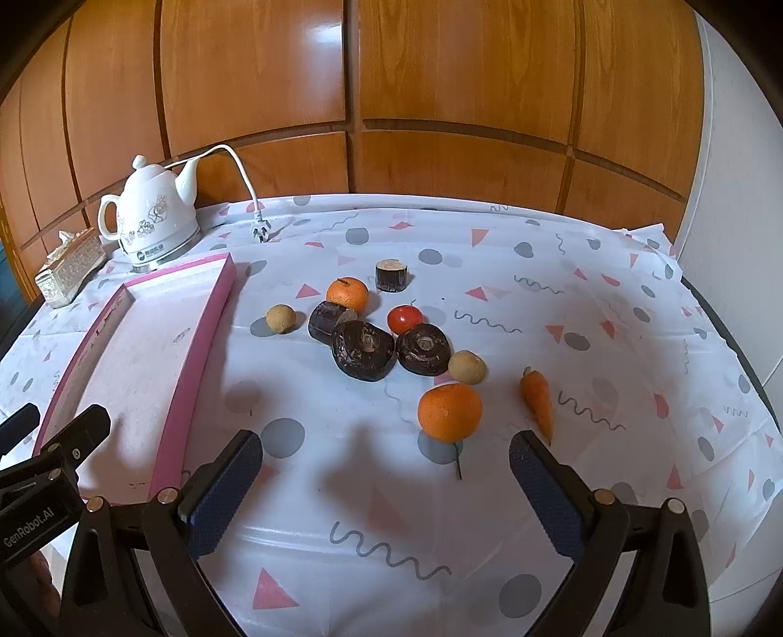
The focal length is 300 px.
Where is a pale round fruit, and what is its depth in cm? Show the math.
Location: (466, 366)
Opposite edges: (450, 358), (484, 378)
Size in the image = √((484 - 450)² + (378 - 358)²) = 39 px
Real size ≈ 3.0 cm
Depth = focal length · real size / size in the image = 300 · 3.0 / 39 = 23.1 cm
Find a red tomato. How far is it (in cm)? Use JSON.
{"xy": [403, 317], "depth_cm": 25.5}
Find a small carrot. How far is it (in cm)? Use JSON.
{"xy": [534, 388], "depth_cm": 20.5}
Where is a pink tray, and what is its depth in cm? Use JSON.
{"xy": [137, 363], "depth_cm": 22.8}
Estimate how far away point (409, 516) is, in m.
0.15
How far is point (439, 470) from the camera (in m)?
0.17
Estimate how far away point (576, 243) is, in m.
0.38
